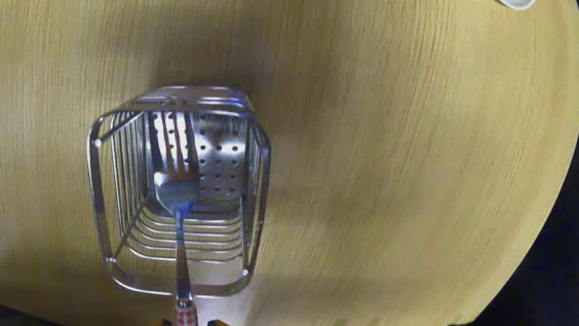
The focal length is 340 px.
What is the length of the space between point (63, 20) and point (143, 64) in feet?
0.239

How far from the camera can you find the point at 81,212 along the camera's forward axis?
231 mm

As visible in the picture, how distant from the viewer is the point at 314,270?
276 mm

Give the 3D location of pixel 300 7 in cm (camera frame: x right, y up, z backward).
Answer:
(1.4, 11.3, -19.6)

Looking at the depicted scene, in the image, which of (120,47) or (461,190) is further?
(461,190)

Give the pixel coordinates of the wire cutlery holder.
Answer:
(223,165)

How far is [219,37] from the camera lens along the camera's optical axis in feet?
0.647

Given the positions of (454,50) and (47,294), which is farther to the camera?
(47,294)

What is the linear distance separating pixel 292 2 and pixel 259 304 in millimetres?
281

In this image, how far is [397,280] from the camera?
11.61 inches

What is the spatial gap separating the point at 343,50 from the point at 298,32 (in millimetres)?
32

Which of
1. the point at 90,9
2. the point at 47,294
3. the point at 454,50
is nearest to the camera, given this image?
the point at 90,9

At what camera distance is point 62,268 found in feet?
0.815

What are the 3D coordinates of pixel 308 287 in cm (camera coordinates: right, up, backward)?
(2.2, -12.4, -28.3)

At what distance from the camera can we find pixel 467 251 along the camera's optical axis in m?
0.295

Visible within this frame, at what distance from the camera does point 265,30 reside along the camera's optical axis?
199 millimetres

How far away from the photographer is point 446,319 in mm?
339

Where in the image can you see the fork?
(178, 237)

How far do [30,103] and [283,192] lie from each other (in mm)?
207
